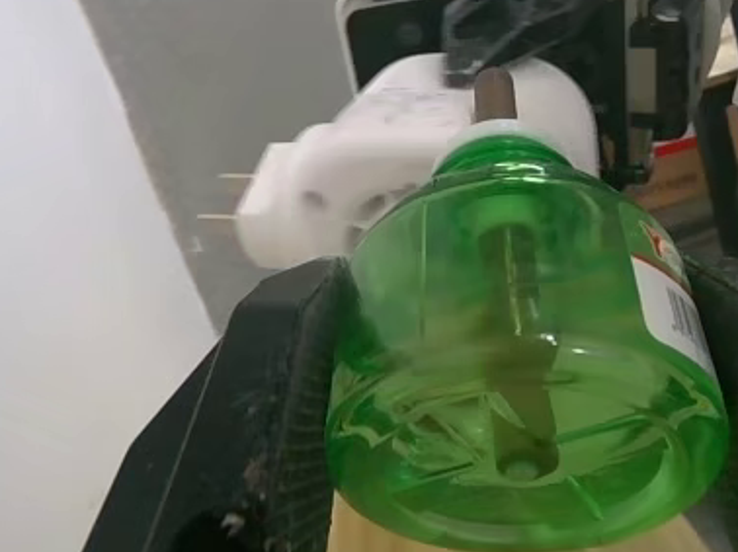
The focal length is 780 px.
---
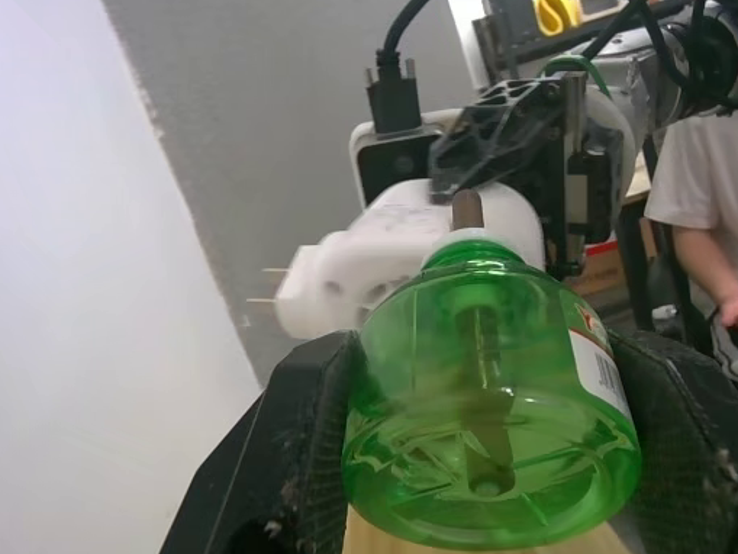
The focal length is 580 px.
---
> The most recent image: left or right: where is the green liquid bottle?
right
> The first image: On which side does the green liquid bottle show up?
right
